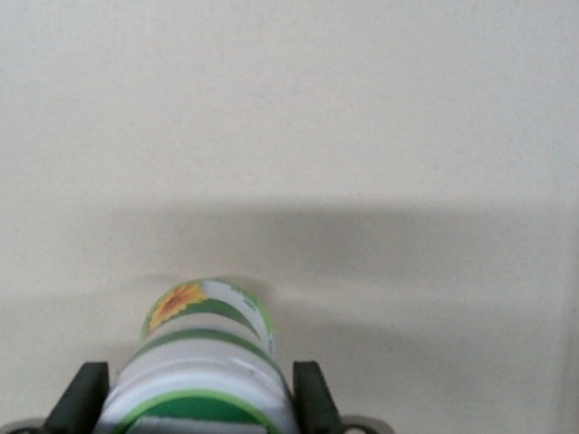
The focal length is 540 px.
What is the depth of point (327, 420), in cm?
11.4
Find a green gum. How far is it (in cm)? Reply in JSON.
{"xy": [198, 395], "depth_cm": 12.5}
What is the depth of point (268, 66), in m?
0.22
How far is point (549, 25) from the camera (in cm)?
21.7
